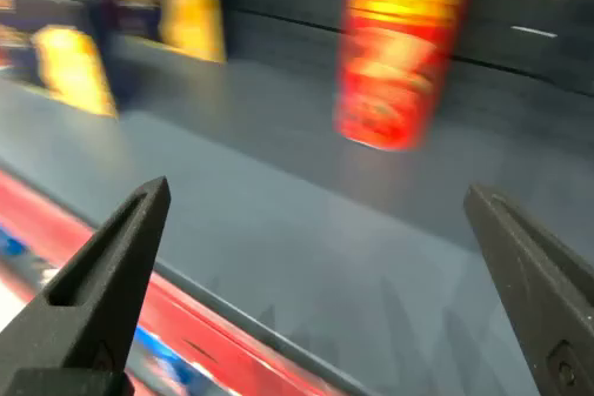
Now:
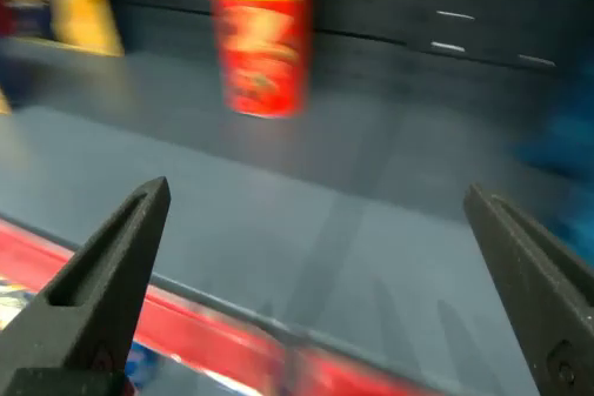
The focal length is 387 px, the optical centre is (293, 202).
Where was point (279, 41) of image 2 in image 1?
[413, 70]
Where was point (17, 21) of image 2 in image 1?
[125, 21]
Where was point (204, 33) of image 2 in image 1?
[313, 47]
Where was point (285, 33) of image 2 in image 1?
[422, 62]
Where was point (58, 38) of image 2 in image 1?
[162, 39]
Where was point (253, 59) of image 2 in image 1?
[378, 85]
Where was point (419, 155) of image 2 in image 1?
[561, 214]
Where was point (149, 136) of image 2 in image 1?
[252, 156]
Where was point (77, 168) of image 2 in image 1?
[178, 185]
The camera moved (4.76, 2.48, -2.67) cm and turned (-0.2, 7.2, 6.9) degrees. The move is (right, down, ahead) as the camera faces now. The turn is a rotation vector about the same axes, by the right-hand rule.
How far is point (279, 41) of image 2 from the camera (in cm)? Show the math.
Match in image 1: (413, 70)
Lens distortion: small
Without the rotation = (413, 70) rotated by (0.2, -7.2, -6.9) degrees = (346, 62)
Parallax in x = 346 - 279 = 67 px
Pixels from centre = 346 - 293 = 53 px
Depth = (focal length × move right - pixels from centre × move ahead) / parallax = (387 × 4.76 - 53 × (-2.67)) / 67 = (1842.12 - (-141.51)) / 67 = 1983.63 / 67 = 29.6 cm
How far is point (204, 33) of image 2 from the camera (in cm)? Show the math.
Match in image 1: (313, 47)
Lens distortion: small
Without the rotation = (313, 47) rotated by (0.2, -7.2, -6.9) degrees = (245, 46)
Parallax in x = 245 - 204 = 41 px
Pixels from centre = 245 - 293 = -48 px
Depth = (focal length × move right - pixels from centre × move ahead) / parallax = (387 × 4.76 - (-48) × (-2.67)) / 41 = (1842.12 - 128.16) / 41 = 1713.96 / 41 = 41.8 cm
